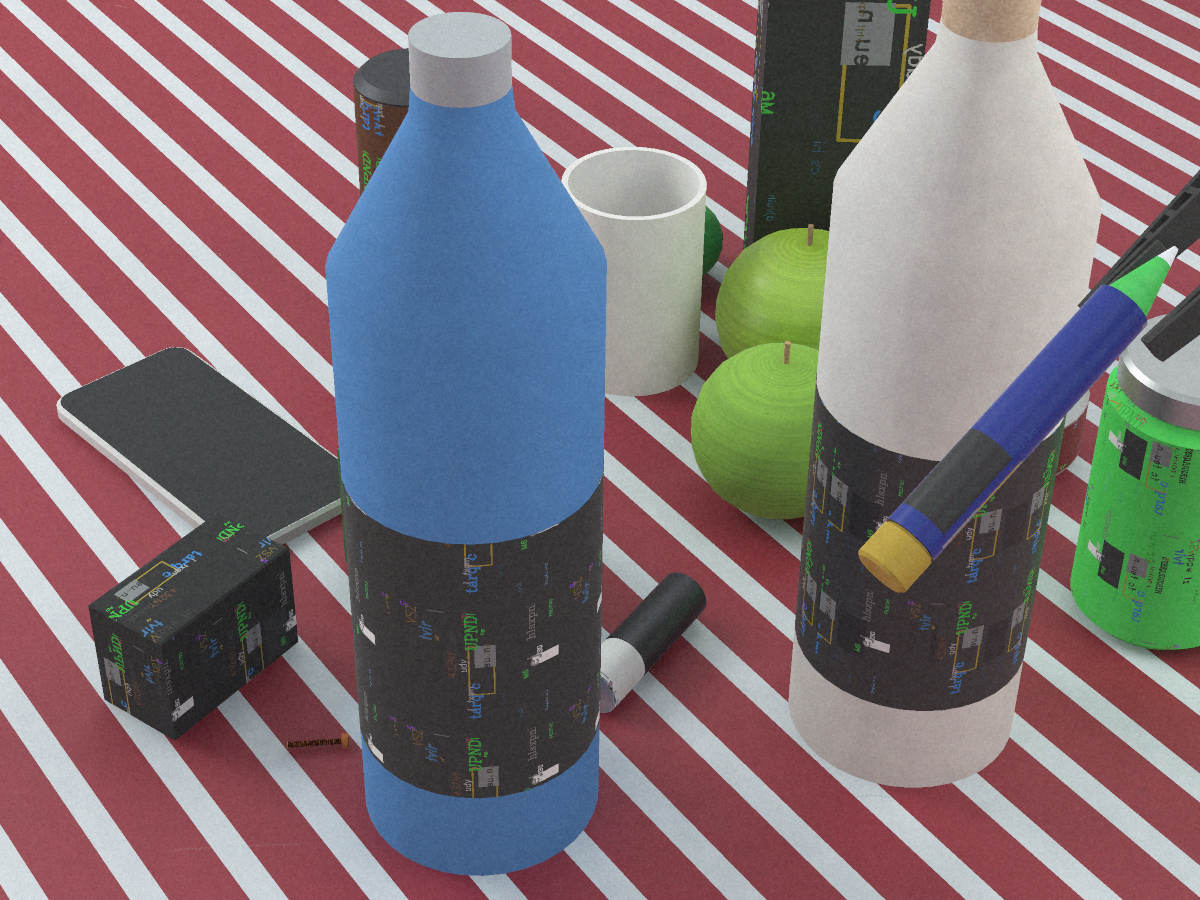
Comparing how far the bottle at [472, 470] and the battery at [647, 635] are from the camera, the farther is the battery.
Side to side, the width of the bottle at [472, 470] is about 8.5 cm.
